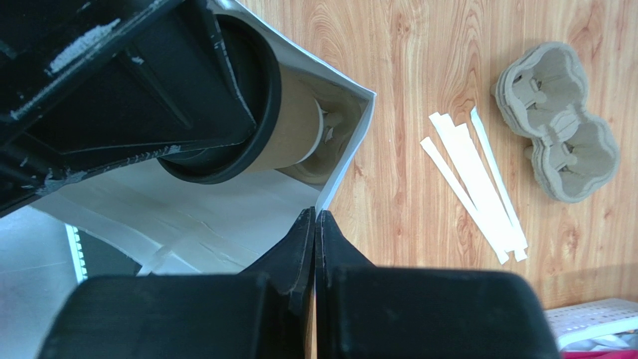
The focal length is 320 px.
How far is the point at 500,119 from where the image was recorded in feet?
1.512

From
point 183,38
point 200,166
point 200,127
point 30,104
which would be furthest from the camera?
point 200,166

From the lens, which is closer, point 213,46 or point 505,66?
point 213,46

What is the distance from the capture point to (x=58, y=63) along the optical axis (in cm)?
6.8

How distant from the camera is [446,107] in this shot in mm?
445

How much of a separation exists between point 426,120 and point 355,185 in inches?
5.28

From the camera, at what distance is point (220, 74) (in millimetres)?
114

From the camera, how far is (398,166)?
17.66 inches

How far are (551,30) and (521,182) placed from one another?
0.719 feet

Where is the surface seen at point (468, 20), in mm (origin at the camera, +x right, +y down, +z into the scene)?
(207, -213, 431)

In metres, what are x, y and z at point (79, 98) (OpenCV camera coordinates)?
(-0.062, -0.021, 0.084)

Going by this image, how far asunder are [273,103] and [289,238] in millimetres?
71

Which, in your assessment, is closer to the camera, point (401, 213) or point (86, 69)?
point (86, 69)

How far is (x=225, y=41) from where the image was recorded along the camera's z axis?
0.141 metres

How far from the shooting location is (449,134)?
0.450m

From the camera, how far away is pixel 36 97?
66 mm

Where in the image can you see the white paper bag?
[150,213]

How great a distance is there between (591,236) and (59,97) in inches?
26.94
